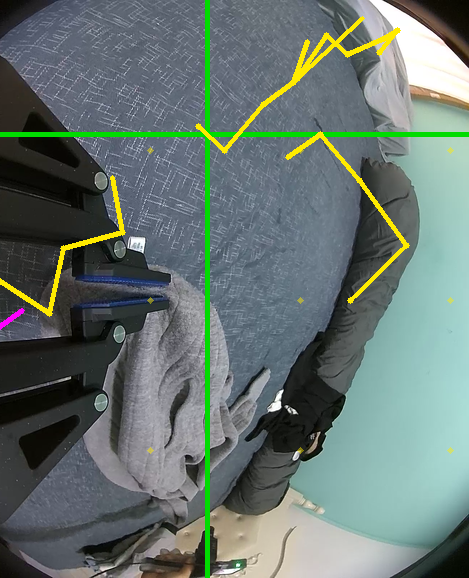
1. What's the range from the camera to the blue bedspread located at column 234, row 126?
18.6 cm.
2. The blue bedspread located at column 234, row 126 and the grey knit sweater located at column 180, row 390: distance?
25.0 cm.
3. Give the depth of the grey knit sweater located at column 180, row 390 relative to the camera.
15.3 cm.
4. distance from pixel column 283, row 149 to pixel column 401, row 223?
55.3 cm.
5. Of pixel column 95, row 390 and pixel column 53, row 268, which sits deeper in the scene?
Pixel column 53, row 268.
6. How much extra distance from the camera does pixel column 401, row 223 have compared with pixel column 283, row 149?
26.1 cm.
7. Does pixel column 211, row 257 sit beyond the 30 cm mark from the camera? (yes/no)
No.
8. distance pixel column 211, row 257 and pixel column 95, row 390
18.8 cm.
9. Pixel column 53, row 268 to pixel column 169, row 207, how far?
10.8 cm.
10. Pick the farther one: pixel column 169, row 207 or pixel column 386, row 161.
Pixel column 386, row 161.
